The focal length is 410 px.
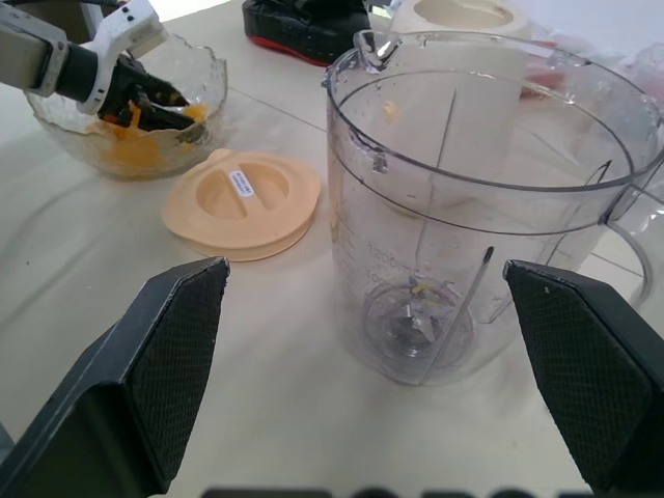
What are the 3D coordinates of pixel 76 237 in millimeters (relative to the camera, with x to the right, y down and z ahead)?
(-212, -10, 333)

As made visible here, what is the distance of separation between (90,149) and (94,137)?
0.70 inches

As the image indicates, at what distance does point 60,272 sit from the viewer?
0.308 meters

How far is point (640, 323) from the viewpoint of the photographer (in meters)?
0.065

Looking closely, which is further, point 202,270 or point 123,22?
point 123,22

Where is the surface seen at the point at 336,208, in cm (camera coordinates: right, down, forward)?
(0.4, -1.9, 18.9)

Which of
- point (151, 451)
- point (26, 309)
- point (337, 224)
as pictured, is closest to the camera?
point (151, 451)

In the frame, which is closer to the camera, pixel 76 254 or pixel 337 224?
pixel 337 224

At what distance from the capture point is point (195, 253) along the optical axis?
32.1 cm

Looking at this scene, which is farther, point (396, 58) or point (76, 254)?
point (76, 254)

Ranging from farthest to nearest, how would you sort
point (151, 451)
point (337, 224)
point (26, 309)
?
point (26, 309) → point (337, 224) → point (151, 451)

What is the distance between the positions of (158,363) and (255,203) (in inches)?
11.30

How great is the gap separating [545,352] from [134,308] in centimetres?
8.0

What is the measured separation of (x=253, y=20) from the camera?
0.593 metres

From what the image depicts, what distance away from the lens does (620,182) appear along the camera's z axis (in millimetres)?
114

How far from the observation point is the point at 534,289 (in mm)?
87

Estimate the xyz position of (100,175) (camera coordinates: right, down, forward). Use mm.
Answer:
(-224, -71, 390)

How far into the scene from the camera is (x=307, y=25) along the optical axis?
0.553 meters

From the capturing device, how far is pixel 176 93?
390 millimetres

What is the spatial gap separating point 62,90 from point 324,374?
1.004 feet

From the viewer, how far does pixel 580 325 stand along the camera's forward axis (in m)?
0.071

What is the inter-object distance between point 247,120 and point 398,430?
37.0 centimetres

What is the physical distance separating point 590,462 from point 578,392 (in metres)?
0.011
